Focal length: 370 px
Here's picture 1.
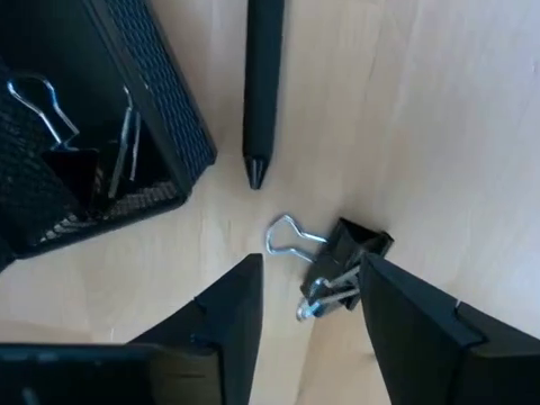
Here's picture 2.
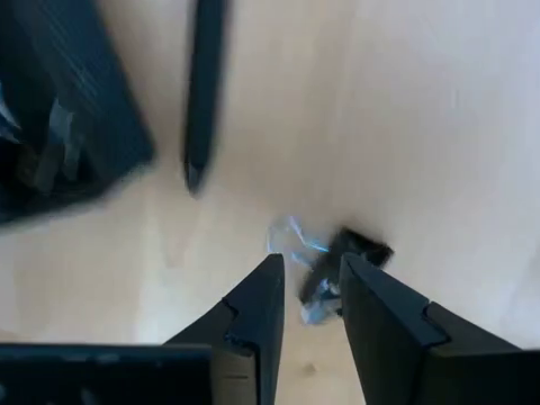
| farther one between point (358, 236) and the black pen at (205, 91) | point (358, 236) |
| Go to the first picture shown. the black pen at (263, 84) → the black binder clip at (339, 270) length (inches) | 2.6 |
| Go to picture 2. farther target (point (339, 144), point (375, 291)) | point (339, 144) |
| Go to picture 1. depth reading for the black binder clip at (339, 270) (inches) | 4.9 |
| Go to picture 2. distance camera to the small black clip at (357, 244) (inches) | 5.3 |
